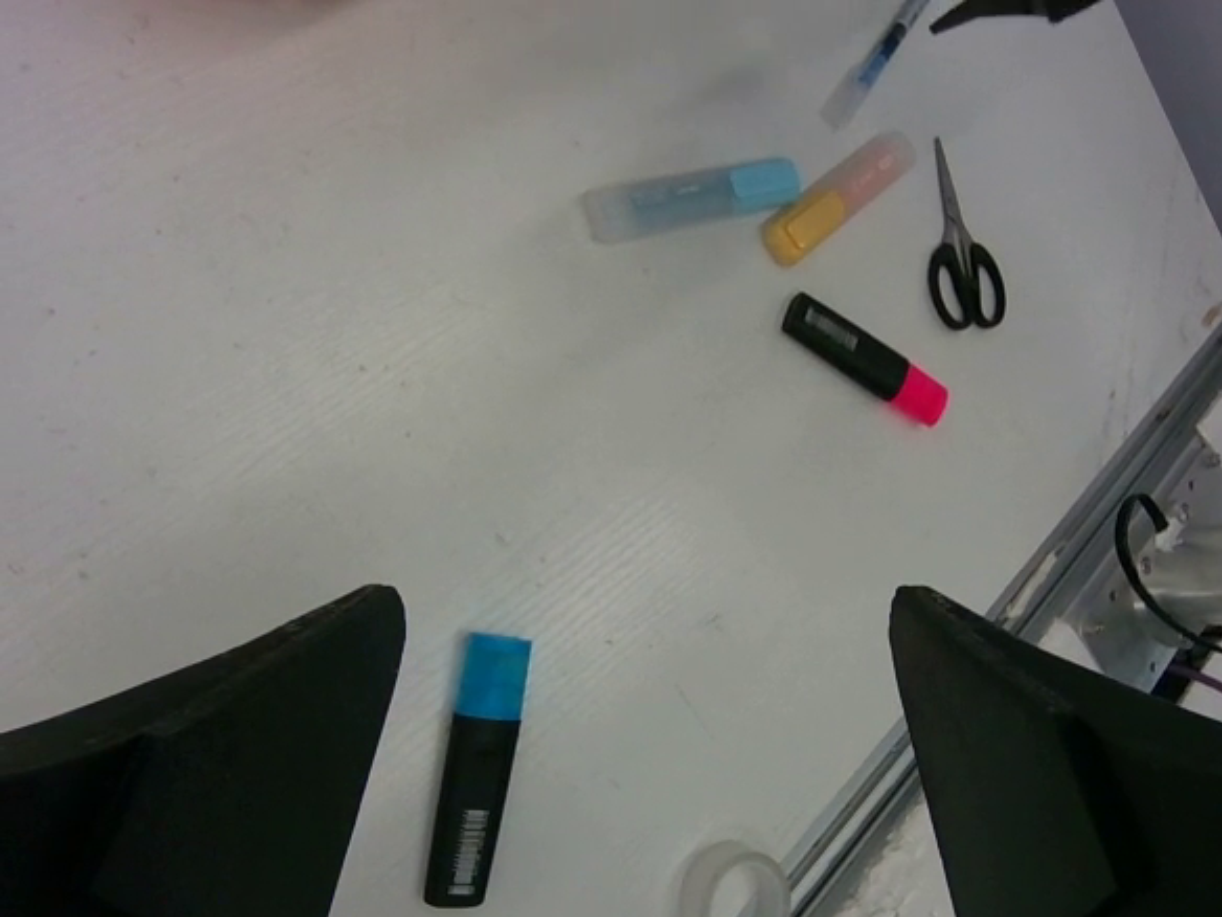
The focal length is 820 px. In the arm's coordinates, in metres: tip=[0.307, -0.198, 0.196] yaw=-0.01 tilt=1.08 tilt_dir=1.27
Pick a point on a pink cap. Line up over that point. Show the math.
Pink cap: pixel (919, 396)
Spot straight below the gripper: (425, 609)
Gap right in the image ≈ 0.252 m
Gap up in the image ≈ 0.114 m
Image right, in the arm's axes = (cos(yaw), sin(yaw)) = (cos(-0.01), sin(-0.01)) = (1.000, -0.010)
Image up, in the arm's axes = (-sin(yaw), cos(yaw)) = (0.010, 1.000)
Move = gap right * image right + gap up * image up = 0.252 * (1.000, -0.010) + 0.114 * (0.010, 1.000) = (0.253, 0.111) m
Goal = tip + move = (0.307, -0.198) + (0.253, 0.111) = (0.560, -0.087) m
Distance to move = sqrt(0.253^2 + 0.111^2) = 0.276 m
Lined up before the move (within 0.02 m)? 0.276 >= 0.02, so no
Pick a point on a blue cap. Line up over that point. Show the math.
Blue cap: pixel (494, 679)
Spot straight below the gripper: (425, 609)
Gap right in the image ≈ 0.025 m
Gap up in the image ≈ -0.028 m
Image right, in the arm's axes = (cos(yaw), sin(yaw)) = (cos(-0.01), sin(-0.01)) = (1.000, -0.010)
Image up, in the arm's axes = (-sin(yaw), cos(yaw)) = (0.010, 1.000)
Move = gap right * image right + gap up * image up = 0.025 * (1.000, -0.010) + (-0.028) * (0.010, 1.000) = (0.025, -0.028) m
Goal = tip + move = (0.307, -0.198) + (0.025, -0.028) = (0.332, -0.226) m
Distance to move = sqrt(0.025^2 + (-0.028)^2) = 0.038 m
Lined up before the move (within 0.02 m)? 0.038 >= 0.02, so no
